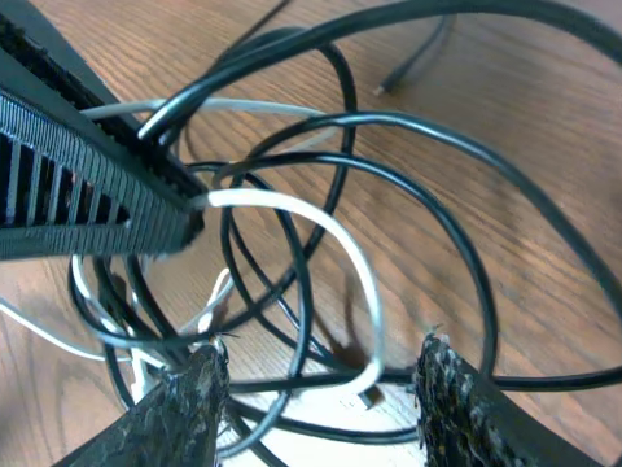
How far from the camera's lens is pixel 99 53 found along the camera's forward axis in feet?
1.711

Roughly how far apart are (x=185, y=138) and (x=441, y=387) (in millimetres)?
368

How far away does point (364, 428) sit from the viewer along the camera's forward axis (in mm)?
246

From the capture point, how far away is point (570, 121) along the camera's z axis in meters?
0.248

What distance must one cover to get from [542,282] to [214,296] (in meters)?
0.222

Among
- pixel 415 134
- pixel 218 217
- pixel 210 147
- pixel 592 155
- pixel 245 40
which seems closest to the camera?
pixel 592 155

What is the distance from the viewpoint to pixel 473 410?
6.5 cm

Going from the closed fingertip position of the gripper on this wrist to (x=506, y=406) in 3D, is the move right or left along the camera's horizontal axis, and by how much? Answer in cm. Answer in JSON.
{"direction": "right", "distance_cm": 3.1}

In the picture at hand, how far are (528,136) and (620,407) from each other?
0.153m

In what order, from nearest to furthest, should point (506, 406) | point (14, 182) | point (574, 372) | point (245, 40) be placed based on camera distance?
point (506, 406) → point (14, 182) → point (574, 372) → point (245, 40)

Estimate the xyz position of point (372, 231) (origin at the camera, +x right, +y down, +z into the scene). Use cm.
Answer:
(4.1, -0.1, 28.2)

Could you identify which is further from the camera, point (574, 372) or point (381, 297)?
point (381, 297)

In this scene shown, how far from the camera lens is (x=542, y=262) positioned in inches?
9.11

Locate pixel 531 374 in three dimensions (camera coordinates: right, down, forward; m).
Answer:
(0.114, 0.073, 0.218)

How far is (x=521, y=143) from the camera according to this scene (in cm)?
25.6

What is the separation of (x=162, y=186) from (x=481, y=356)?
0.196m

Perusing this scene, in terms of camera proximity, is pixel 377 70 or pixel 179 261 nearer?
pixel 377 70

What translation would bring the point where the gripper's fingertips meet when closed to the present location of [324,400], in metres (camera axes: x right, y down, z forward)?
(0.009, 0.069, 0.166)

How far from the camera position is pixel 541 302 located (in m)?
0.226

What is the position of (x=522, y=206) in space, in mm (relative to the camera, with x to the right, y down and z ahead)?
(123, -15, 245)

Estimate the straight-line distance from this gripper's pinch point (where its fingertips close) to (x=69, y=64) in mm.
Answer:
105

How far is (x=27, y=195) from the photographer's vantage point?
0.100 m

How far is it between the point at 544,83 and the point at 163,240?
258mm

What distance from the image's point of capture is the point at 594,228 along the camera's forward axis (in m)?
0.225

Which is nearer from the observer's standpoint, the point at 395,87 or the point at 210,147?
the point at 395,87

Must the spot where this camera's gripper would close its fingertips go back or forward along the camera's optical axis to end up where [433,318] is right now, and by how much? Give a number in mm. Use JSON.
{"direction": "forward", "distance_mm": 153}

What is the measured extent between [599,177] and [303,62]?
0.783 ft
